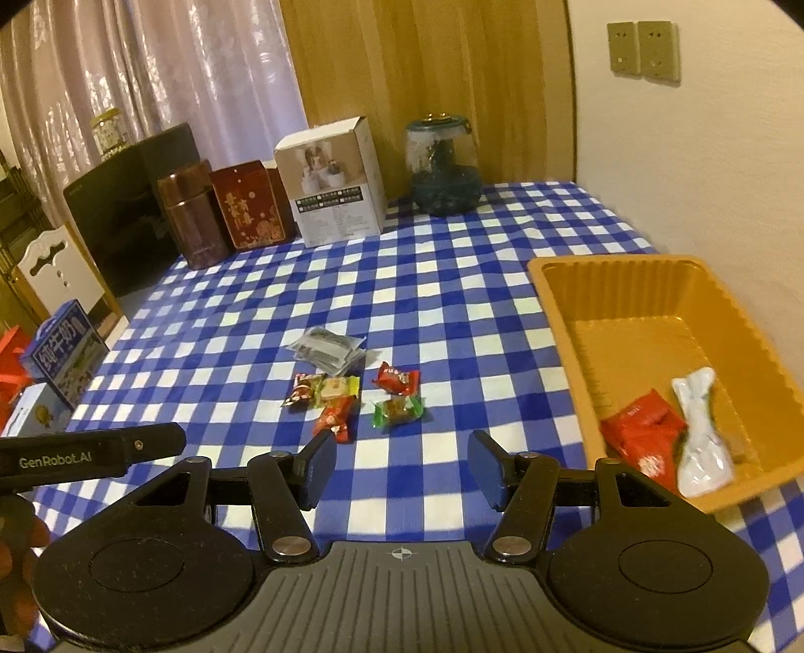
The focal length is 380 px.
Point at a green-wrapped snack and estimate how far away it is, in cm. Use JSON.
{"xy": [400, 409], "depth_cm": 31.5}
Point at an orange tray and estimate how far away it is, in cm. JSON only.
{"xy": [634, 323], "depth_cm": 35.4}
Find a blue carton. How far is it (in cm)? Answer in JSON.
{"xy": [79, 356], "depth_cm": 74.1}
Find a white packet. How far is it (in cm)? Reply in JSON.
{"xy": [704, 468], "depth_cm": 20.0}
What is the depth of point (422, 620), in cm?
4.2
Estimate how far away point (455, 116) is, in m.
0.536
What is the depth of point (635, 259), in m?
0.330
